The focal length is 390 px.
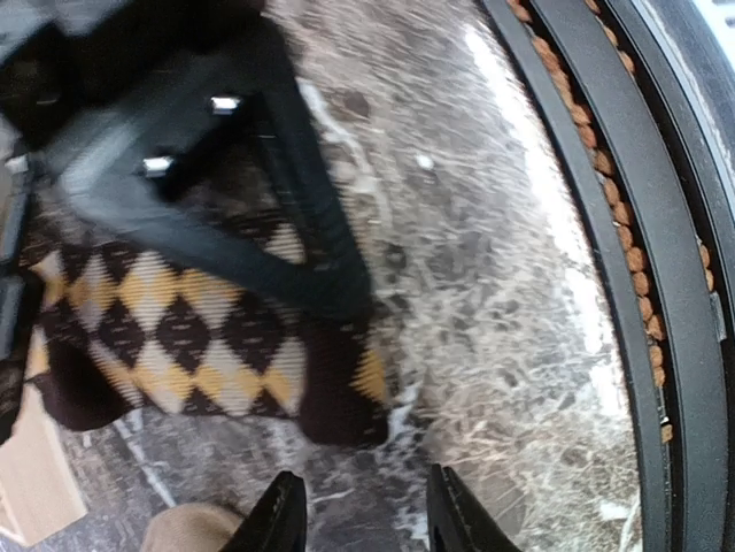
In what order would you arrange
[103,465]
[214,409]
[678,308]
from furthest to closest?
1. [103,465]
2. [214,409]
3. [678,308]

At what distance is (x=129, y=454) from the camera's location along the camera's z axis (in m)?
0.164

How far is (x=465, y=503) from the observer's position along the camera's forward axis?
72 mm

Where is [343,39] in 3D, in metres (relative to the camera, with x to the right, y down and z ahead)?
(-0.005, -0.088, 0.128)

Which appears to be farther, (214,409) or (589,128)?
(214,409)

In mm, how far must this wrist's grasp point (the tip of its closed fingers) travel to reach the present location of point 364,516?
55

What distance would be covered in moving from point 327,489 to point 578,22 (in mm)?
197

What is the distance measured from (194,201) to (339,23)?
90 mm

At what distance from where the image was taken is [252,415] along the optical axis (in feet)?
0.463

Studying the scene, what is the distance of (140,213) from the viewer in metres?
0.074

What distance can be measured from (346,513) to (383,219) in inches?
4.38

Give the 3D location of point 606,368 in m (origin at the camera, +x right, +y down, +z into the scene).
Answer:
(0.081, 0.030, 0.109)

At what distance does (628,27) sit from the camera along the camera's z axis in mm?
100

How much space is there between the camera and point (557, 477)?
0.371 feet

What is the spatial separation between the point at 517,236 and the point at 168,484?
0.612ft

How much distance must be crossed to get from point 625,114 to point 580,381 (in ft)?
0.297

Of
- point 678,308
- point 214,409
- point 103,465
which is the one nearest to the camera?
point 678,308

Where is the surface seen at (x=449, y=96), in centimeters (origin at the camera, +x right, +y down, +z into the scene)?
(3.1, -6.0, 12.0)

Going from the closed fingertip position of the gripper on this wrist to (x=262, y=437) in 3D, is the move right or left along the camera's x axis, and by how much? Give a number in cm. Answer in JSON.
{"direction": "left", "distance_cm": 4.0}

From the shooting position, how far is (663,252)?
0.102 meters

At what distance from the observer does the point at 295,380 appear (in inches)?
5.04

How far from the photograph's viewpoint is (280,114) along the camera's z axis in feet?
0.291

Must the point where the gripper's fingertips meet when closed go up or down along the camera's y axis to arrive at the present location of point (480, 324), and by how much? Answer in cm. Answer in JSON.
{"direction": "up", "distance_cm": 3.9}

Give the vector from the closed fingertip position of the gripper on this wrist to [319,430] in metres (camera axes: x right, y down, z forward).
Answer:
(-0.014, -0.007, 0.023)

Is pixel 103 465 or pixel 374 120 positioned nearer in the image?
pixel 374 120

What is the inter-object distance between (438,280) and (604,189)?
0.065 meters

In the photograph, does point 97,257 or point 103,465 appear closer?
point 97,257
